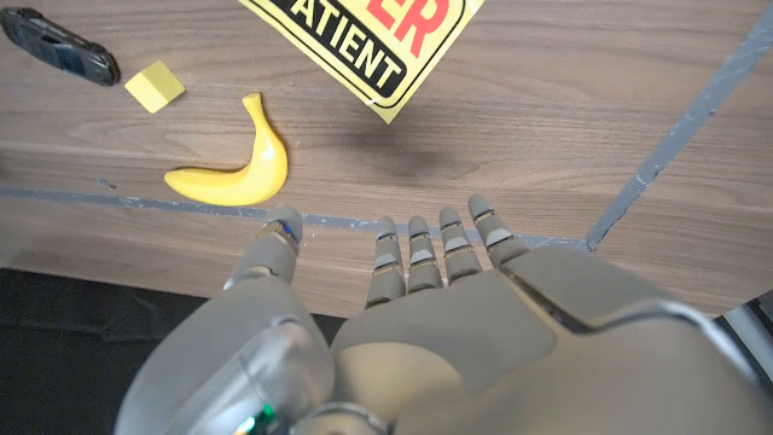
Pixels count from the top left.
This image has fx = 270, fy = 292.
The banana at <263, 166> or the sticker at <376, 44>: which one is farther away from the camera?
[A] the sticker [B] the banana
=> B
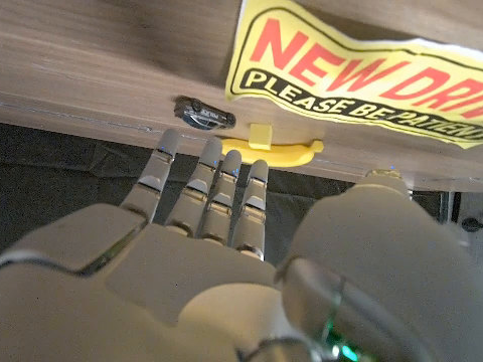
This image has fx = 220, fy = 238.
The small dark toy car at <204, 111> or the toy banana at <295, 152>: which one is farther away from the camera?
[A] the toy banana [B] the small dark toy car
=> A
